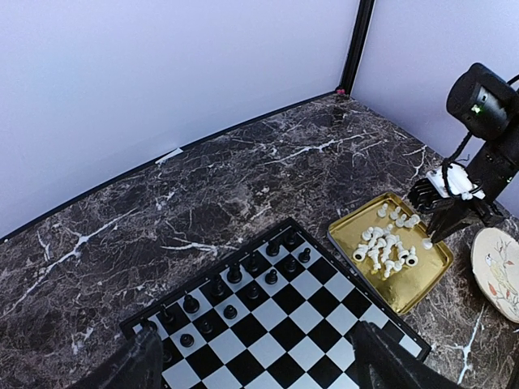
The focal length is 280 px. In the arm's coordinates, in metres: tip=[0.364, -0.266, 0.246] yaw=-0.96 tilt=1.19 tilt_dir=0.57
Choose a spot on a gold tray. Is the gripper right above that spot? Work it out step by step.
Gold tray: at (402, 291)
Spot straight below the gripper: (241, 388)
Error right in the picture ≈ 0.231 m
Error up in the picture ≈ 0.114 m
Picture right, in the arm's axes = (cos(yaw), sin(yaw)) = (cos(-0.96), sin(-0.96)) = (0.574, -0.819)
Picture up, in the arm's axes = (-sin(yaw), cos(yaw)) = (0.819, 0.574)
Move = error right × picture right + error up × picture up = 0.231 × (0.574, -0.819) + 0.114 × (0.819, 0.574) = (0.226, -0.124) m
Target = tip + move = (0.364, -0.266) + (0.226, -0.124) = (0.590, -0.390) m
Distance to move = √(0.226² + (-0.124)²) = 0.258 m
Lined up (within 0.02 m)? 0.258 ≥ 0.02, so no
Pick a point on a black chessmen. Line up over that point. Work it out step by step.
Black chessmen: at (191, 305)
Spot straight below the gripper: (241, 388)
Error right in the picture ≈ -0.058 m
Error up in the picture ≈ 0.090 m
Picture right, in the arm's axes = (cos(yaw), sin(yaw)) = (cos(-0.96), sin(-0.96)) = (0.574, -0.819)
Picture up, in the arm's axes = (-sin(yaw), cos(yaw)) = (0.819, 0.574)
Move = error right × picture right + error up × picture up = -0.058 × (0.574, -0.819) + 0.090 × (0.819, 0.574) = (0.040, 0.099) m
Target = tip + move = (0.364, -0.266) + (0.040, 0.099) = (0.404, -0.167) m
Distance to move = √(0.040² + 0.099²) = 0.107 m
Lined up before the move (within 0.02 m)? 0.107 ≥ 0.02, so no
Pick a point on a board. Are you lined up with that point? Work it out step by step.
Board: at (285, 339)
Spot straight below the gripper: (241, 388)
Error right in the picture ≈ 0.050 m
Error up in the picture ≈ 0.055 m
Picture right, in the arm's axes = (cos(yaw), sin(yaw)) = (cos(-0.96), sin(-0.96)) = (0.574, -0.819)
Picture up, in the arm's axes = (-sin(yaw), cos(yaw)) = (0.819, 0.574)
Move = error right × picture right + error up × picture up = 0.050 × (0.574, -0.819) + 0.055 × (0.819, 0.574) = (0.074, -0.009) m
Target = tip + move = (0.364, -0.266) + (0.074, -0.009) = (0.438, -0.275) m
Distance to move = √(0.074² + (-0.009)²) = 0.075 m
Lined up (within 0.02 m)? 0.075 ≥ 0.02, so no
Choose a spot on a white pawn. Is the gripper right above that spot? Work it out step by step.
White pawn: at (381, 212)
Spot straight below the gripper: (241, 388)
Error right in the picture ≈ 0.233 m
Error up in the picture ≈ 0.256 m
Picture right, in the arm's axes = (cos(yaw), sin(yaw)) = (cos(-0.96), sin(-0.96)) = (0.574, -0.819)
Picture up, in the arm's axes = (-sin(yaw), cos(yaw)) = (0.819, 0.574)
Move = error right × picture right + error up × picture up = 0.233 × (0.574, -0.819) + 0.256 × (0.819, 0.574) = (0.343, -0.044) m
Target = tip + move = (0.364, -0.266) + (0.343, -0.044) = (0.707, -0.310) m
Distance to move = √(0.343² + (-0.044)²) = 0.346 m
Lined up (within 0.02 m)? 0.346 ≥ 0.02, so no
